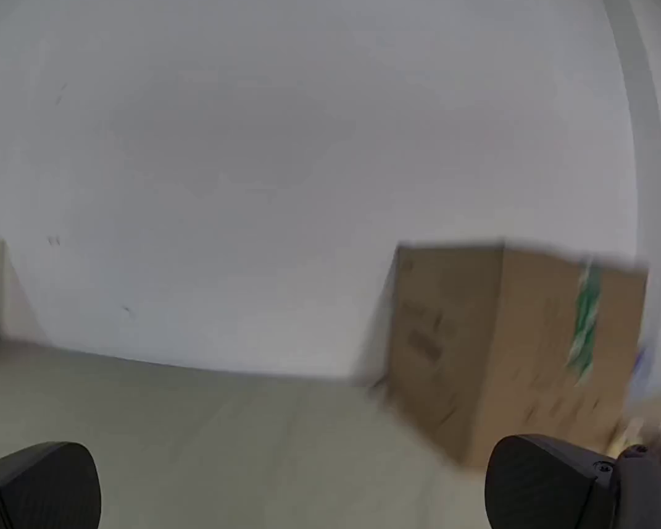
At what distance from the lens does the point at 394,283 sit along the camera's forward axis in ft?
3.906

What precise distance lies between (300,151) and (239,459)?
3.046 ft

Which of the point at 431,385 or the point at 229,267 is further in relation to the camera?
the point at 229,267

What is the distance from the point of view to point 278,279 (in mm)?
1146

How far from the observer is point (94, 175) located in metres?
1.051

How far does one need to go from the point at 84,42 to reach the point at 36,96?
302 millimetres

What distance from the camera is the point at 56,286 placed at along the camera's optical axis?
3.457 feet

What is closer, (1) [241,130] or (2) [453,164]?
(1) [241,130]

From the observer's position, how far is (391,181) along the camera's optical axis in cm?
117.1

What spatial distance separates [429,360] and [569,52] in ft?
5.175

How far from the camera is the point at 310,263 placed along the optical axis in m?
1.155

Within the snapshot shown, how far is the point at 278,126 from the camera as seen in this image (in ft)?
3.671

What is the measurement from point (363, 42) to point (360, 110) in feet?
0.929

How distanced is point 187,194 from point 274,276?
1.328ft

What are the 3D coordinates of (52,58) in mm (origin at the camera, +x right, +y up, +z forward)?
(-1141, 885, 988)

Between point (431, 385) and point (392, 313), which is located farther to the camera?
point (392, 313)

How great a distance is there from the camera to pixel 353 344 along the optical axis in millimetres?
1187

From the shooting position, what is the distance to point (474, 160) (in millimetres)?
1199

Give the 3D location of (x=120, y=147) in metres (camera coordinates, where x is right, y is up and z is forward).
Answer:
(-0.740, 0.425, 1.058)

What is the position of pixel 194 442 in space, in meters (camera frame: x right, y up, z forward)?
(-0.281, -0.379, 0.643)

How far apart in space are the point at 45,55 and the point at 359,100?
4.427ft
